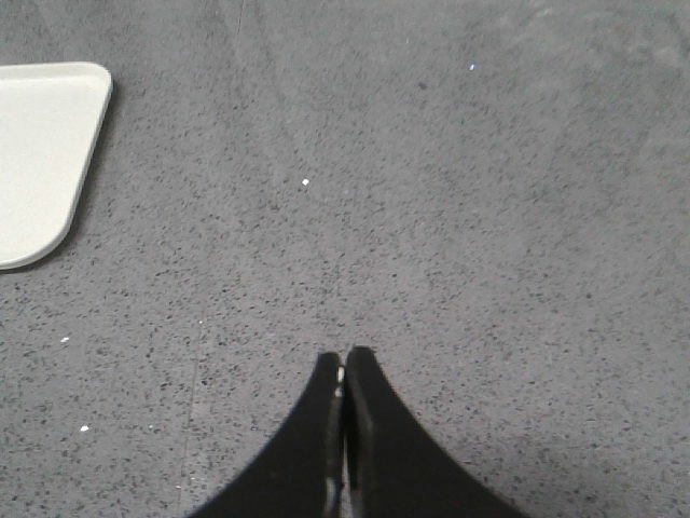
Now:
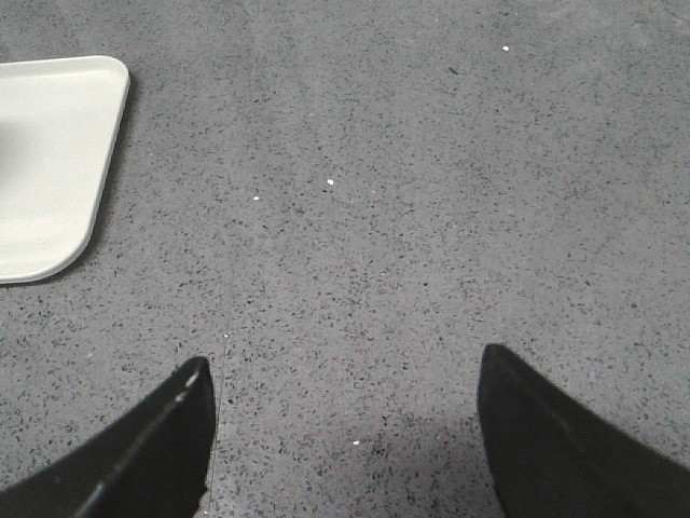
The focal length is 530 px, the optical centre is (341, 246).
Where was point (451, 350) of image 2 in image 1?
[417, 335]
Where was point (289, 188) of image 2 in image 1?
[265, 187]
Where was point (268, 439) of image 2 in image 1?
[241, 418]
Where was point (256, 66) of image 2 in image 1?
[235, 77]
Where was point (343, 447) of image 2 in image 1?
hidden
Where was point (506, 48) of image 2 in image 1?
[471, 67]
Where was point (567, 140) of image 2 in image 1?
[527, 149]
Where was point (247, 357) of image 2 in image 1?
[221, 342]
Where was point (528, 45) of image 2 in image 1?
[492, 65]
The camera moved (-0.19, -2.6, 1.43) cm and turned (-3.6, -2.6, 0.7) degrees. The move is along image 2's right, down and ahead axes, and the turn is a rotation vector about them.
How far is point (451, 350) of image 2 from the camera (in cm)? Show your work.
In image 1: (417, 335)
Lens distortion: small
Corrected for the turn = (417, 335) rotated by (3.6, 2.6, -0.7) degrees = (442, 301)
Disparity in y = 301 - 350 = -49 px
Pixels from centre = 301 - 246 = 55 px
Depth = (focal length × move down - pixels from centre × move ahead) / disparity = (530 × (-2.6) - 55 × 1.43) / (-49) = (-1378 - 78.65) / (-49) = -1456.65 / (-49) = 29.7 cm
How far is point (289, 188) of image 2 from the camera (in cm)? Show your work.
In image 1: (265, 187)
Lens distortion: small
Corrected for the turn = (265, 187) rotated by (3.6, 2.6, -0.7) degrees = (288, 154)
Disparity in y = 154 - 188 = -34 px
Pixels from centre = 154 - 246 = -92 px
Depth = (focal length × move down - pixels from centre × move ahead) / disparity = (530 × (-2.6) - (-92) × 1.43) / (-34) = (-1378 - (-131.56)) / (-34) = -1246.44 / (-34) = 36.7 cm
